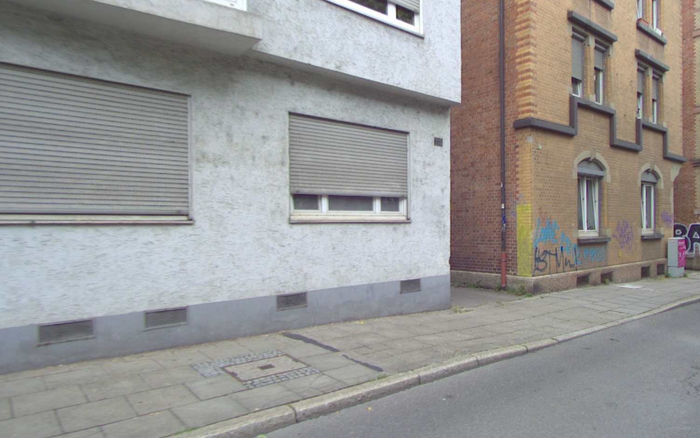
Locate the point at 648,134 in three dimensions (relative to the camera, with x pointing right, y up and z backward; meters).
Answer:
(9.82, 2.66, -14.79)

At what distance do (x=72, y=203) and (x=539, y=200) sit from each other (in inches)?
373

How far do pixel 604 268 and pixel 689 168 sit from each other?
1066cm

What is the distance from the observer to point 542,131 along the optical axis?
1099 centimetres

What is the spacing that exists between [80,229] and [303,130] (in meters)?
3.14

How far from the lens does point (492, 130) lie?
11.7 metres

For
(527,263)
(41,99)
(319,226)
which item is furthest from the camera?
(527,263)

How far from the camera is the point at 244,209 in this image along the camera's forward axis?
6337 mm

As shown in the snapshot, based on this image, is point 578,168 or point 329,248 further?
point 578,168

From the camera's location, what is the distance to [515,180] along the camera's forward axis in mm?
11120

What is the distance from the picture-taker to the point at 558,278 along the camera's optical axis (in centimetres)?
1122

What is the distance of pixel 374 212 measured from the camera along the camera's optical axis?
7839 millimetres

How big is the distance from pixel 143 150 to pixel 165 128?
38 centimetres

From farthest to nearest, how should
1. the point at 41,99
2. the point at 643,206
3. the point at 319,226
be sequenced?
the point at 643,206
the point at 319,226
the point at 41,99

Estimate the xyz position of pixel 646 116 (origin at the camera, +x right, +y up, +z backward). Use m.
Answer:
(9.94, 3.31, -15.10)

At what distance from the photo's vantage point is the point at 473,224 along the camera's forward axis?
12.2 m

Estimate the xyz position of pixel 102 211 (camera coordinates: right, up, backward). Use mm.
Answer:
(-2766, 79, -5365)

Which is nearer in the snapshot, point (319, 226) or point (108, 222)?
point (108, 222)

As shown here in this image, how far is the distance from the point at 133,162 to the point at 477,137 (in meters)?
8.89

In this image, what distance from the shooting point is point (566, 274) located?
1145cm

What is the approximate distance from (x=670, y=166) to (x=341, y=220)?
1448 centimetres

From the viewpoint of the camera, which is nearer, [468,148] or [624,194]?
[468,148]

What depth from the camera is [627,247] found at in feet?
45.1
